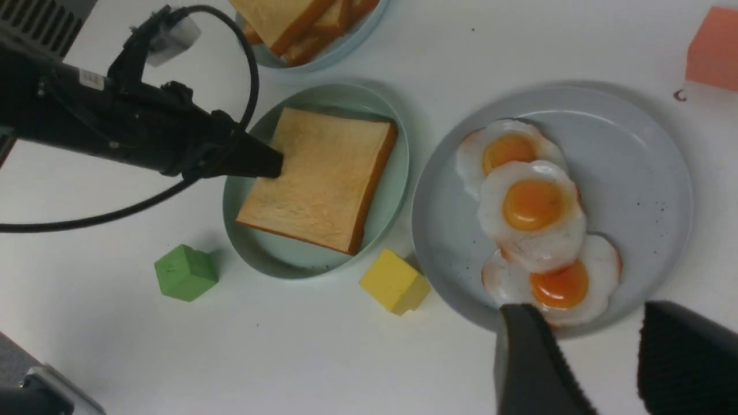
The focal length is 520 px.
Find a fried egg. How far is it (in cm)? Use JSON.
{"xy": [511, 142], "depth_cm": 39.3}
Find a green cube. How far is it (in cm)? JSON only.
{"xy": [185, 270], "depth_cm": 45.7}
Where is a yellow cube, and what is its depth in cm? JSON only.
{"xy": [393, 283], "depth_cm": 37.0}
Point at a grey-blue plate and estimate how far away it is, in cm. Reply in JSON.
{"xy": [621, 151], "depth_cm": 36.5}
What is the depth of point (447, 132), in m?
0.435
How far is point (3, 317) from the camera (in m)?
0.603
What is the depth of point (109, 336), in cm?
52.1
